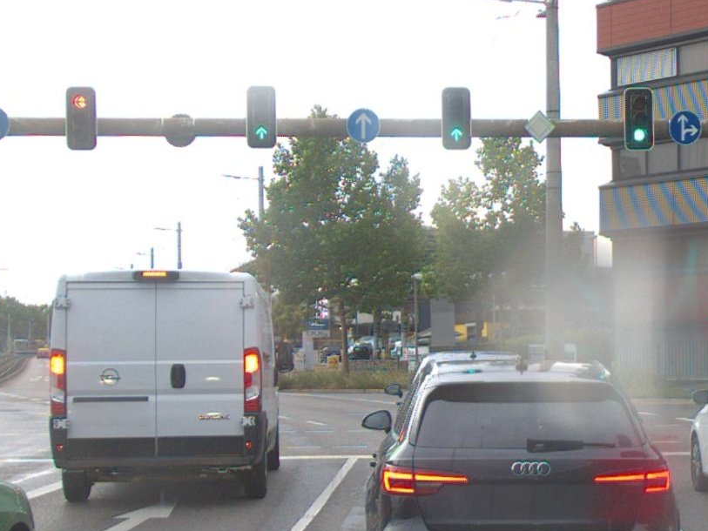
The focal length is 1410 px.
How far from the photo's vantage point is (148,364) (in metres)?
13.9

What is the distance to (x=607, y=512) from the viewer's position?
7.22 meters

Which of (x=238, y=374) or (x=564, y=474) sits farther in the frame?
(x=238, y=374)

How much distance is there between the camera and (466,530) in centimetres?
716

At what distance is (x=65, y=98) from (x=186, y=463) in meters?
13.0

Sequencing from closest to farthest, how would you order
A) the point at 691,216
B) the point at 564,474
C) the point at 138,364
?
the point at 564,474, the point at 138,364, the point at 691,216

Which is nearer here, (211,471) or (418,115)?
(211,471)

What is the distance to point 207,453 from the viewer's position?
1384cm

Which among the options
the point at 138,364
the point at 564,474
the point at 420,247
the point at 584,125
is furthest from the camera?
the point at 420,247

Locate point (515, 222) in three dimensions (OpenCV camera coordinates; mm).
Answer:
(5500, -1416, 47849)

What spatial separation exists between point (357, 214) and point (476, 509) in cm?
5016

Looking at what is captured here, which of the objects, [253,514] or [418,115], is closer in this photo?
[253,514]

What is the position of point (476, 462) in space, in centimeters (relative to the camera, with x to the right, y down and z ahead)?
(63, 98, 725)

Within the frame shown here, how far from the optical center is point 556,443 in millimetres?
7184

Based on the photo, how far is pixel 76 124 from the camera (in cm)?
2548

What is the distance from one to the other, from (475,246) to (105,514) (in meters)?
35.6

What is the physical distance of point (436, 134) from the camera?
2535 cm

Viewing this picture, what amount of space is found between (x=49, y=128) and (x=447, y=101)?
7.00m

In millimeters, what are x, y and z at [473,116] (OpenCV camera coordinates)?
(2114, -2523, 24972)

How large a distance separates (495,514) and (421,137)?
1845 centimetres

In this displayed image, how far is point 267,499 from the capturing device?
47.3ft

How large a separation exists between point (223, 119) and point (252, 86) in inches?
35.7

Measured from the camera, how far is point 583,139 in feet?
82.2
